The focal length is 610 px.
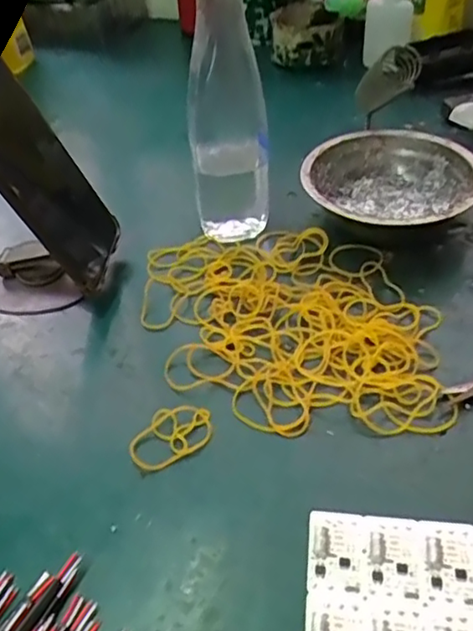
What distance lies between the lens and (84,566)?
11.23 inches

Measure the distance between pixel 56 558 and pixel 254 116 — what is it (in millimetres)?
307

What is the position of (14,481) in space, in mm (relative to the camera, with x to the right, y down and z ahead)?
(-119, 89, 323)

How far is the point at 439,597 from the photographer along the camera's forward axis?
0.887ft

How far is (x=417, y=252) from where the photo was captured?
42.8 centimetres

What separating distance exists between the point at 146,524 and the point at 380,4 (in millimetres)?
538

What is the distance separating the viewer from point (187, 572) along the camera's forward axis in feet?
0.930

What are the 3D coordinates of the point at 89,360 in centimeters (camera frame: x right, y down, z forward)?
(-9.4, 2.9, 38.6)

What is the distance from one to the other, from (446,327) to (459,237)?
0.095 meters

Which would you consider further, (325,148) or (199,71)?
(325,148)

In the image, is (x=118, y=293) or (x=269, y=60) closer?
(x=118, y=293)

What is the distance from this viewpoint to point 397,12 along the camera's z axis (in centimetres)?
59.1

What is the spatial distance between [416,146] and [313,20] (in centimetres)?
23.5

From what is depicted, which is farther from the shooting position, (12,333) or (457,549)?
(12,333)

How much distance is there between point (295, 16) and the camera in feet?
2.077

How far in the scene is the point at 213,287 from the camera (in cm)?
42.1

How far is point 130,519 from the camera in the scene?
30.4 centimetres

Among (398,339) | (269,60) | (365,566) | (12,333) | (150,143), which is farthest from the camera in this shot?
(150,143)

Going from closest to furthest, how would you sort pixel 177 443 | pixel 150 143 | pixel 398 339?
pixel 177 443 < pixel 398 339 < pixel 150 143

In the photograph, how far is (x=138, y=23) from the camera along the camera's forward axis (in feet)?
2.541

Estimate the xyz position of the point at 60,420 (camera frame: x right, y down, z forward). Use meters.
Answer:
(-0.103, 0.061, 0.353)

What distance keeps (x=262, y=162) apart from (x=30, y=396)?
0.747 ft

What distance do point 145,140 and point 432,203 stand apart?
1.602ft
